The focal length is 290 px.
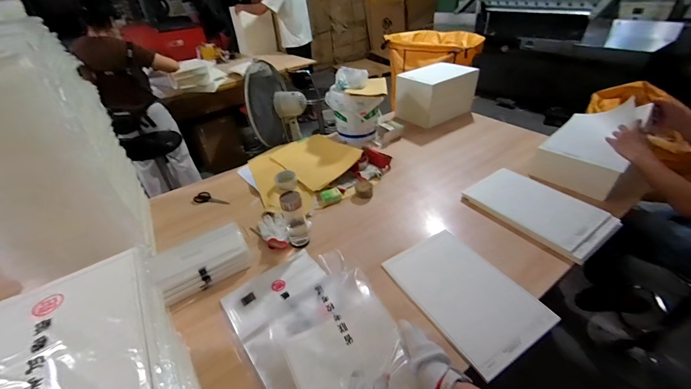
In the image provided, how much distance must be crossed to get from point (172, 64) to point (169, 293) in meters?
1.91

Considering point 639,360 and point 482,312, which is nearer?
point 482,312

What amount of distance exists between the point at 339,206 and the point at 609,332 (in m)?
1.36

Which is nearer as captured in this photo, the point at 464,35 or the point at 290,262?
the point at 290,262

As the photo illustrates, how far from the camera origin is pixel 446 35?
240.0 cm

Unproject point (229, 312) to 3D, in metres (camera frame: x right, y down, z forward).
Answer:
(-0.317, 0.321, 0.799)

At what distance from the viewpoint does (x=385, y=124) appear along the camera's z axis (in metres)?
1.50

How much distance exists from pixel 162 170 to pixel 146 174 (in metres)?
0.50

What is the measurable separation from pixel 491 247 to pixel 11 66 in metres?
1.31

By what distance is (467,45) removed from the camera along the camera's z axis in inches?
88.23

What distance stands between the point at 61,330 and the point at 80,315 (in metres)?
0.03

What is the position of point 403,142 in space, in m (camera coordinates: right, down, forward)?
(0.286, -0.257, 1.438)

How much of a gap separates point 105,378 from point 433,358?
1.771ft

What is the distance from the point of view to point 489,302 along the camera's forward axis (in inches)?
29.81

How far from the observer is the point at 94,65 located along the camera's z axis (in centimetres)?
177.2

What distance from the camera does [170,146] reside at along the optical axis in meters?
2.03

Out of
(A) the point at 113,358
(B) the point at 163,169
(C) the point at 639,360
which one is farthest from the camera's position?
(B) the point at 163,169

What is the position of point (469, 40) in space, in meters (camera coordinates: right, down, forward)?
(0.958, -1.189, 2.261)

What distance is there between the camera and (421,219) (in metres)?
1.07

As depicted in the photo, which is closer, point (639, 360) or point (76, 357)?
point (76, 357)

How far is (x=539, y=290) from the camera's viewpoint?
0.93 m

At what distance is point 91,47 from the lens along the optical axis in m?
1.70

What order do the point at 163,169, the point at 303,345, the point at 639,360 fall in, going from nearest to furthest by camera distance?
the point at 303,345
the point at 639,360
the point at 163,169
